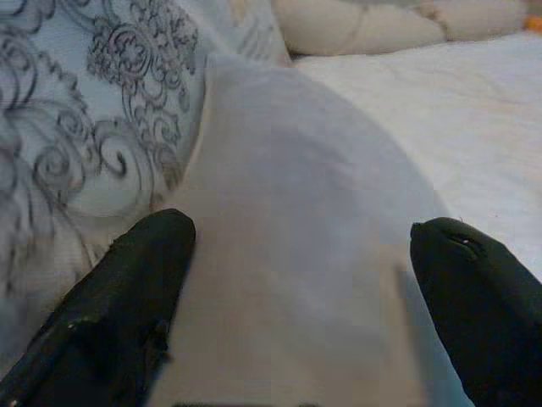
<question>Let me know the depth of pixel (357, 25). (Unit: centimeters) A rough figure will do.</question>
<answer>Close to 89 centimeters.</answer>
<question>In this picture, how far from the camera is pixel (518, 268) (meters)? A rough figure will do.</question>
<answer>Pixel (518, 268) sits about 0.07 meters away.</answer>
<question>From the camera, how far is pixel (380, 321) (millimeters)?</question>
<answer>Pixel (380, 321) sits about 98 millimeters away.</answer>
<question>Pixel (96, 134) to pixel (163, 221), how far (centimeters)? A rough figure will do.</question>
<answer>I get 9 centimeters.</answer>
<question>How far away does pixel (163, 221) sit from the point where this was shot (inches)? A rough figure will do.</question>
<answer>Maybe 4 inches.</answer>
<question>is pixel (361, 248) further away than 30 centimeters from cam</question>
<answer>No.</answer>
